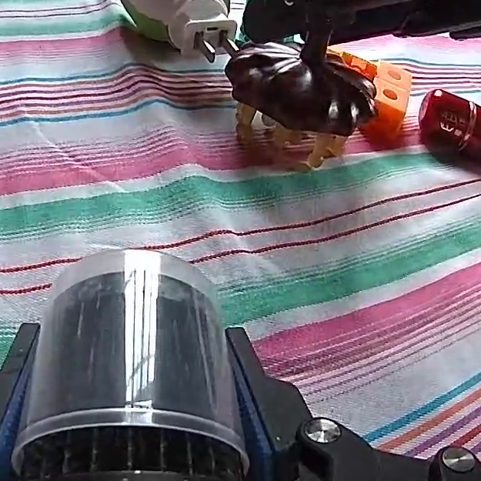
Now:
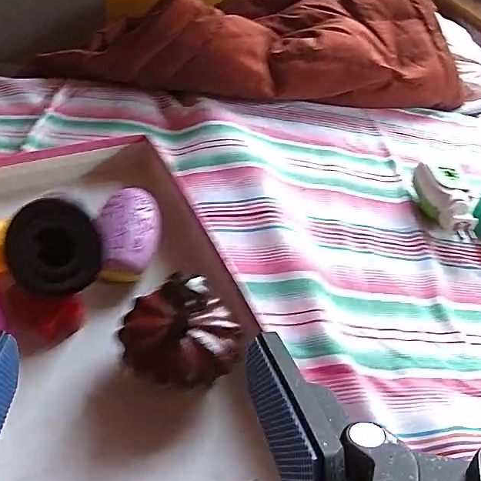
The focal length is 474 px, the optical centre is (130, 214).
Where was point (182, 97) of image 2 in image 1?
out of view
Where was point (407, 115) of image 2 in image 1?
out of view
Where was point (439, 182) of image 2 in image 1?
out of view
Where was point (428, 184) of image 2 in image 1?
out of view
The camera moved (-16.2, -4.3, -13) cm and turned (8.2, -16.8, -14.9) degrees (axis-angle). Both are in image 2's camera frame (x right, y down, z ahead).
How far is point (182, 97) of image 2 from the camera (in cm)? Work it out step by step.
Same point in image 1: out of view, so can't triangulate
Depth by eye ≈ 48.7 cm
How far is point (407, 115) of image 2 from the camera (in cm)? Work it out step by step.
Same point in image 1: out of view, so can't triangulate
Depth by eye ≈ 49.3 cm
